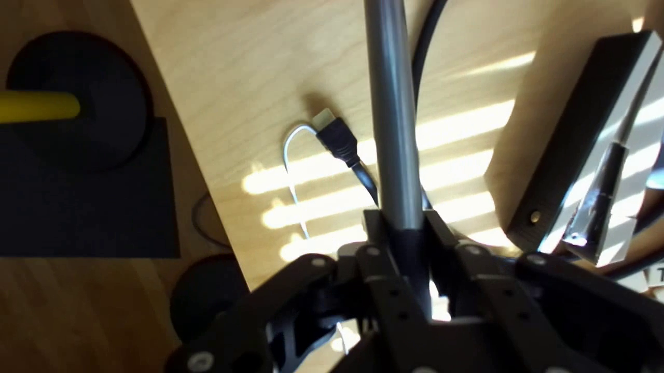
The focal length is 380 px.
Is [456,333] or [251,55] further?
[251,55]

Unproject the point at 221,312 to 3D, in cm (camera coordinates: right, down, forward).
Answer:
(-32.6, 35.3, 109.3)

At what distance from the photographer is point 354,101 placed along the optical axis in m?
0.249

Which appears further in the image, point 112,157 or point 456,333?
point 112,157

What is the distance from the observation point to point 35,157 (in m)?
1.022

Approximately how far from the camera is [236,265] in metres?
1.063

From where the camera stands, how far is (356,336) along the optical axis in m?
0.293

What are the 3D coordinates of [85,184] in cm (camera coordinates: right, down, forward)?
(-68.1, -1.3, 104.1)

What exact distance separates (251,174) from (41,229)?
3.702ft

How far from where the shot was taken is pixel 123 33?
0.949m

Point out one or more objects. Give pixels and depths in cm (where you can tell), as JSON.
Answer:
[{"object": "handle", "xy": [392, 104], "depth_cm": 14.6}, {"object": "cable plug", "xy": [337, 137]}, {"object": "thin white cord", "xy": [291, 175]}]

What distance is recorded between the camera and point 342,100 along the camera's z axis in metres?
0.249

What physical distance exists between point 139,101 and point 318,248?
0.869 m

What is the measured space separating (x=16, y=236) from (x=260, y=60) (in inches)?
47.95

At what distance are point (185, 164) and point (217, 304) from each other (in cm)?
40.8

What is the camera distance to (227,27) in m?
0.239

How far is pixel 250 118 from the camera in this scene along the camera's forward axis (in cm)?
25.3

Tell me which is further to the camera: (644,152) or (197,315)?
(197,315)
